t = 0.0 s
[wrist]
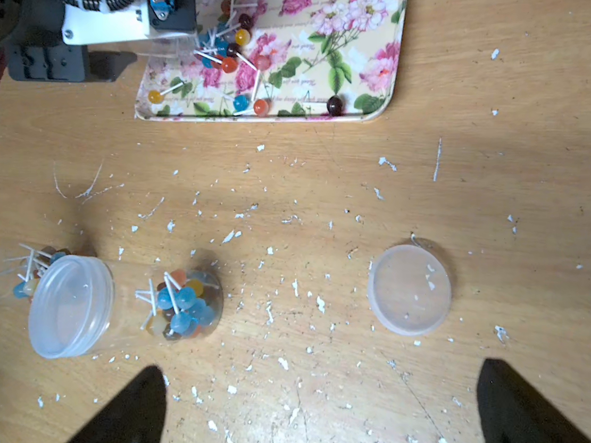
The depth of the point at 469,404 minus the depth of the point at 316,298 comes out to -5.8 cm.
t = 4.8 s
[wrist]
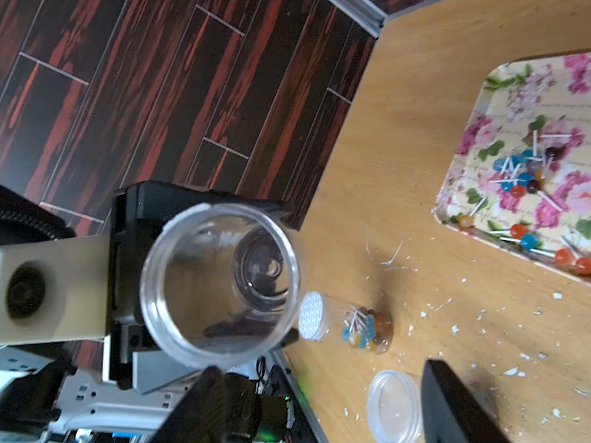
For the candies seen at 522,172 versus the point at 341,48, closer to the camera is the candies seen at 522,172.
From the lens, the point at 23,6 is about 61.1 cm away.
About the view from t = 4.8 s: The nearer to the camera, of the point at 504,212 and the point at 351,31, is the point at 504,212.
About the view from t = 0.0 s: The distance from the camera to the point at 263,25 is 35.4 cm.
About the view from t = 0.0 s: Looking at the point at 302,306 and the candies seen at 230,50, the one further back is the candies seen at 230,50.
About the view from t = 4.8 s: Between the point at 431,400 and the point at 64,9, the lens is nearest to the point at 431,400.
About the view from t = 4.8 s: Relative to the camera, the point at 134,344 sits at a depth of 19.9 cm.
